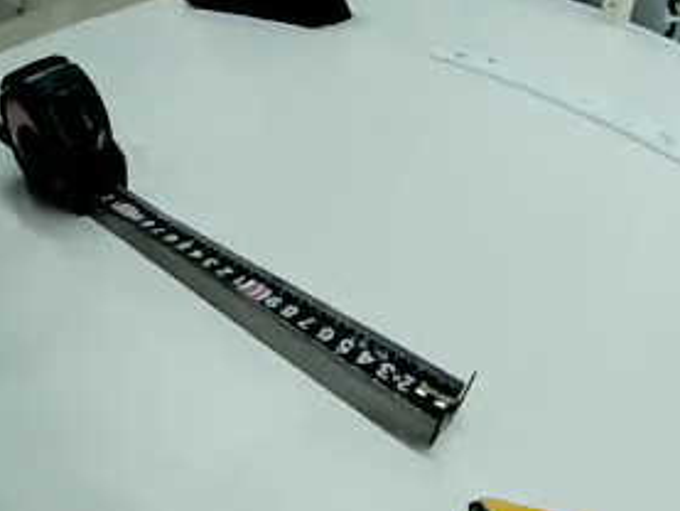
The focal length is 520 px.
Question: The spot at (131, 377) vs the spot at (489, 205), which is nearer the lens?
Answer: the spot at (131, 377)

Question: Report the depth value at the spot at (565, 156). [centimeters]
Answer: about 37.6 cm

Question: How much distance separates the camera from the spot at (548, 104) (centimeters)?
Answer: about 44.6 cm

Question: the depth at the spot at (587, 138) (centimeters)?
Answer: about 40.3 cm

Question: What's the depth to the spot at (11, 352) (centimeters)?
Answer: about 20.3 cm

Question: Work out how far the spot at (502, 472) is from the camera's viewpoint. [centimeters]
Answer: about 18.7 cm

